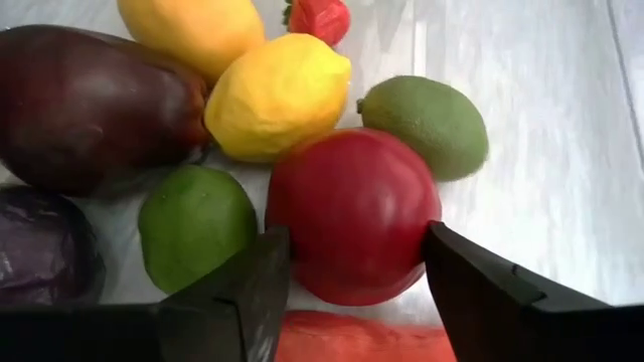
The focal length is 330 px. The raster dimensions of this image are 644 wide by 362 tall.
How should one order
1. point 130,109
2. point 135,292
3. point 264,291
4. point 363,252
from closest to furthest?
point 264,291, point 363,252, point 130,109, point 135,292

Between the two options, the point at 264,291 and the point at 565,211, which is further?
the point at 565,211

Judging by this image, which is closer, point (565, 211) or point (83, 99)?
point (83, 99)

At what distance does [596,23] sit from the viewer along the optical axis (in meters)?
0.210

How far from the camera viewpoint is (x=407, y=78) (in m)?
0.144

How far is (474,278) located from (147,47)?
0.492 feet

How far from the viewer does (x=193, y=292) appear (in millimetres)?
63

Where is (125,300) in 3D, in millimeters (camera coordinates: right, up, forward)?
(-91, -53, 146)

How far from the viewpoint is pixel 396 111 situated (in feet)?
0.448

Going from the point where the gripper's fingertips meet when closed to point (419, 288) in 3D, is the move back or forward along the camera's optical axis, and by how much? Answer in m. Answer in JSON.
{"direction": "forward", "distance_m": 0.046}

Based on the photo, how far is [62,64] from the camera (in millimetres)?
111

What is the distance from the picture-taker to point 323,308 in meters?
0.146

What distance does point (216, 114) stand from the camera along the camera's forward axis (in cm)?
13.4

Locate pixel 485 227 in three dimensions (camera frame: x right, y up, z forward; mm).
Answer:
(82, -23, 166)

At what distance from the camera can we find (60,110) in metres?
0.110

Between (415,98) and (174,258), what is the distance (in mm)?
113

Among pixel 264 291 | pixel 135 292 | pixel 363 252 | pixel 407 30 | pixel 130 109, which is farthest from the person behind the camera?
pixel 407 30

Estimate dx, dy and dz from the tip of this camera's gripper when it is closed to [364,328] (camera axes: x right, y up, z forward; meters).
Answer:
(0.005, -0.038, 0.016)

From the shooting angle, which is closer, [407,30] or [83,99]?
[83,99]

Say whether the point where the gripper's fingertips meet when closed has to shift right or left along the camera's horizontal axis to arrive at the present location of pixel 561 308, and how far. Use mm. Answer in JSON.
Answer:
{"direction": "right", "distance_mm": 30}

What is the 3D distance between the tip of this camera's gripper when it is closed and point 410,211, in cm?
2.1

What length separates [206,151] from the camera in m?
0.160

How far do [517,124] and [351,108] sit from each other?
96 mm

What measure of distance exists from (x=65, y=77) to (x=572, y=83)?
25.5 centimetres

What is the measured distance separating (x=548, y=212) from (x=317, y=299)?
0.129 m

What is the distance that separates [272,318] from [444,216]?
0.369 ft

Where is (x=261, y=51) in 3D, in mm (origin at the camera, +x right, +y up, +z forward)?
(-27, 56, 138)
